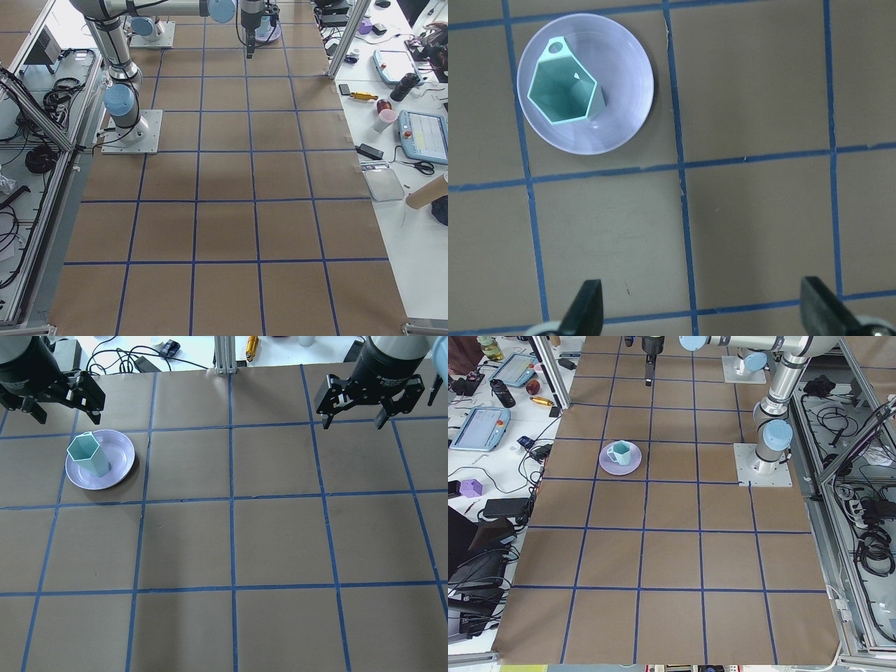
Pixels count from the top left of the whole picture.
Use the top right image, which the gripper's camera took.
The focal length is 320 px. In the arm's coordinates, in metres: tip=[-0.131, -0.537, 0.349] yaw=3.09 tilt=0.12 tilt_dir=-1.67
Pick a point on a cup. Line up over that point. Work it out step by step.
Cup: pixel (562, 91)
Where the gripper would land: (682, 206)
Offset right in the picture ≈ -0.174 m
Offset up in the picture ≈ 0.175 m
Picture right, in the arm's axes = (cos(yaw), sin(yaw)) = (cos(3.09), sin(3.09)) = (-0.999, 0.052)
Picture up, in the arm's axes = (-sin(yaw), cos(yaw)) = (-0.052, -0.999)
Move = offset right × picture right + offset up × picture up = -0.174 × (-0.999, 0.052) + 0.175 × (-0.052, -0.999) = (0.165, -0.184) m
New position = tip + move = (-0.131, -0.537) + (0.165, -0.184) = (0.034, -0.721) m
Distance to move = √(0.165² + (-0.184)²) = 0.247 m
Lined up already (within 0.02 m)? 0.247 ≥ 0.02, so no
